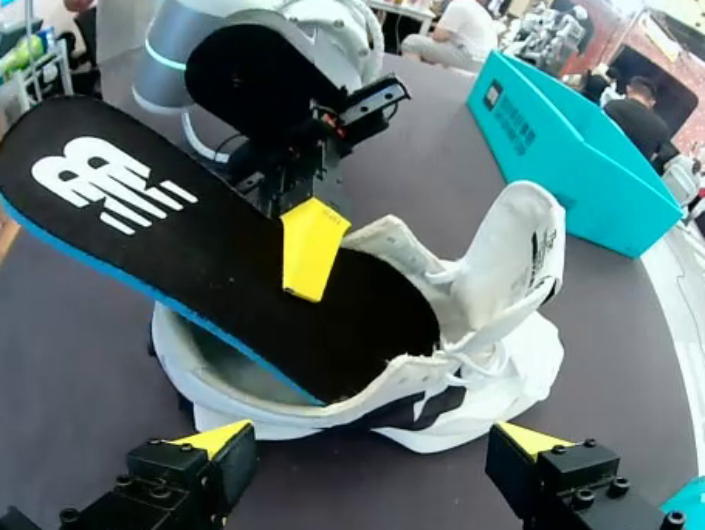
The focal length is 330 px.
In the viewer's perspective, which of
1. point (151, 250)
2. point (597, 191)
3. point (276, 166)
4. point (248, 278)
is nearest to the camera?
point (151, 250)

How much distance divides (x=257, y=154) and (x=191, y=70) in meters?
0.07

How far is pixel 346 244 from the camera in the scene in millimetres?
165

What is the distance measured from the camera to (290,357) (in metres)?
0.12

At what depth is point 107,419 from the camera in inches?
6.67

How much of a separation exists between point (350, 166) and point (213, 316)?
1.011 feet

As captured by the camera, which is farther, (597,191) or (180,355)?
(597,191)

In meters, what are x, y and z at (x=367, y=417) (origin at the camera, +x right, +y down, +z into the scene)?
(0.008, 0.080, 0.159)

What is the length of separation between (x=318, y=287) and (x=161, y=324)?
73 millimetres

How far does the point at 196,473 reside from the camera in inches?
2.38

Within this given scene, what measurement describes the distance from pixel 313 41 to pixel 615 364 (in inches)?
17.29

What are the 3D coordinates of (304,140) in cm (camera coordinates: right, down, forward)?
(-2.6, -6.8, 16.6)

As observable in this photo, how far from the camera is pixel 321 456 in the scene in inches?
7.52

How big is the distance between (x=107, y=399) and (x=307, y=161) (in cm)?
21.8

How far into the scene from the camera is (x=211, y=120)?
0.40 m

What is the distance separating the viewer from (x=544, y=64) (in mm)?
3265

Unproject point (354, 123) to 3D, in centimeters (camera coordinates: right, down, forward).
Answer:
(0.0, -7.7, 16.5)

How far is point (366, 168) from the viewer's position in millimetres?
380

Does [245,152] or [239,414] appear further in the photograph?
[245,152]

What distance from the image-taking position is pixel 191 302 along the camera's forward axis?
98 mm

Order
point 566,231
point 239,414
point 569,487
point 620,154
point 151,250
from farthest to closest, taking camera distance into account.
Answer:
1. point 620,154
2. point 566,231
3. point 239,414
4. point 151,250
5. point 569,487

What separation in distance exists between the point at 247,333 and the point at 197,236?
0.131ft

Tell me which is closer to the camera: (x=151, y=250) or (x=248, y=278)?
(x=151, y=250)
